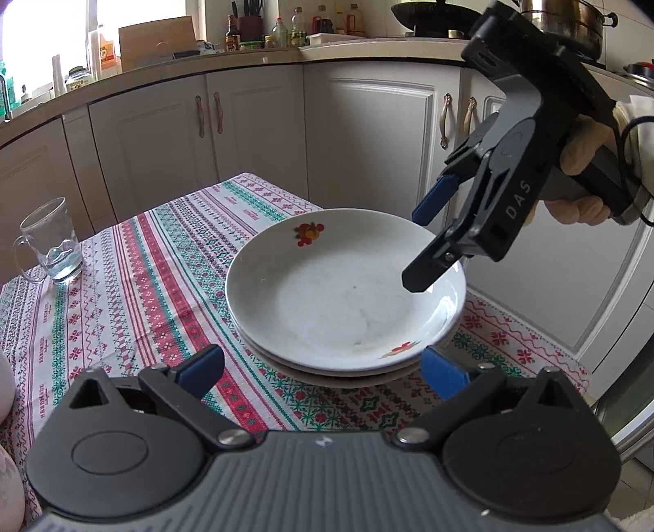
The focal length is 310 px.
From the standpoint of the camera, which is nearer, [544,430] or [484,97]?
[544,430]

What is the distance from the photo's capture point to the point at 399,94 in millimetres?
702

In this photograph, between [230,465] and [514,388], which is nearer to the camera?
[230,465]

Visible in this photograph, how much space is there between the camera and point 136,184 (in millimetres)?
801

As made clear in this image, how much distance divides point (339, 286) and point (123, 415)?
212mm

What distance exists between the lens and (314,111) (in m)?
1.009

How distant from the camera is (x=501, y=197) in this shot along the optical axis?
11.5cm

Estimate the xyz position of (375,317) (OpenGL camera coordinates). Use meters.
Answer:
(0.040, -0.032, -0.230)

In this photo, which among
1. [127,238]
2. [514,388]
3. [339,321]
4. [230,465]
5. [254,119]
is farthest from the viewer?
[254,119]

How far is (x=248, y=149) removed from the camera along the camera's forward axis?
0.996 metres

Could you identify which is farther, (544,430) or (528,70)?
(528,70)

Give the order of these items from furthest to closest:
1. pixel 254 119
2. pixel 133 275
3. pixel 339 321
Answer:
pixel 254 119, pixel 133 275, pixel 339 321

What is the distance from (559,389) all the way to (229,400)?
0.192 meters

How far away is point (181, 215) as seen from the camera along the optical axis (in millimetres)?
424

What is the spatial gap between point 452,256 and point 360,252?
142mm

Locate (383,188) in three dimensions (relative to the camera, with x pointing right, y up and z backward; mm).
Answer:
(188, 276, -923)

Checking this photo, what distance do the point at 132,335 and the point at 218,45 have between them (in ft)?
4.640

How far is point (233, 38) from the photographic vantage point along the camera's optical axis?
1.023 m

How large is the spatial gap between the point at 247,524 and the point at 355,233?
0.277 meters

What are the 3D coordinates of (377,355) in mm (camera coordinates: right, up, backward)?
(36, -53, -198)

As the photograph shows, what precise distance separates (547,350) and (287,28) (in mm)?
1424

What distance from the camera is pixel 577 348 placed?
0.579 m

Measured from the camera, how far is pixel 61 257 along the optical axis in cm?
28.8
